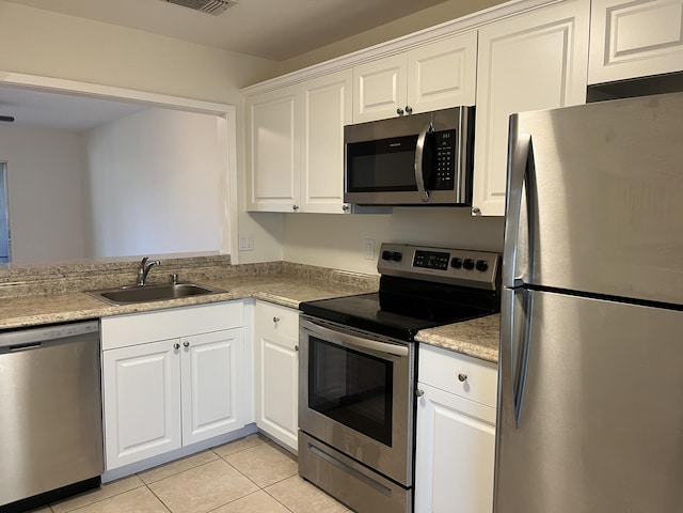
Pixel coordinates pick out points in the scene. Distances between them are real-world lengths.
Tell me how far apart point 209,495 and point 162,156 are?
361cm

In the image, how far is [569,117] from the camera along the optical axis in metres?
1.24

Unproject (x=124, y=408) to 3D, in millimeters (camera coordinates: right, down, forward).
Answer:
(-1078, 755, 2467)

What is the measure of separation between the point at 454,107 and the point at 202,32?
1.69 metres

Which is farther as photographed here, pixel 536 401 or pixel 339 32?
pixel 339 32

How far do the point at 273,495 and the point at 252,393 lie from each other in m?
0.67

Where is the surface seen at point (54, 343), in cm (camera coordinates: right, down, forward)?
(-128, 39, 222)

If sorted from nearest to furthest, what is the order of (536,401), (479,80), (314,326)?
1. (536,401)
2. (479,80)
3. (314,326)

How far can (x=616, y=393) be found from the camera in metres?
1.19

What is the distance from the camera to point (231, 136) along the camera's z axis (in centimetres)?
331

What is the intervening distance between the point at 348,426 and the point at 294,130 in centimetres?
169

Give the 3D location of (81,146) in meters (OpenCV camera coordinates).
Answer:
(-3.93, -1.65, 7.52)

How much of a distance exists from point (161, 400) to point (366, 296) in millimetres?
1193

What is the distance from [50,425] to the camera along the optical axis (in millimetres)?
2248

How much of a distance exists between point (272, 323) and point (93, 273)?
42.8 inches

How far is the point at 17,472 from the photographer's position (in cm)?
218

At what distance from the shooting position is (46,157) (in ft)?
24.2

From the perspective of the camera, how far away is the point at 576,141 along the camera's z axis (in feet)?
4.01

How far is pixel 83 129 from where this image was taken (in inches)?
285

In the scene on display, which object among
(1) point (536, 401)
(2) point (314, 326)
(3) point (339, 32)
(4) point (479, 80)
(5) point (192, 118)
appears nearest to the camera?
(1) point (536, 401)

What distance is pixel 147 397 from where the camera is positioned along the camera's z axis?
2533 mm

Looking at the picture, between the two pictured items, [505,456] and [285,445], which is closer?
[505,456]
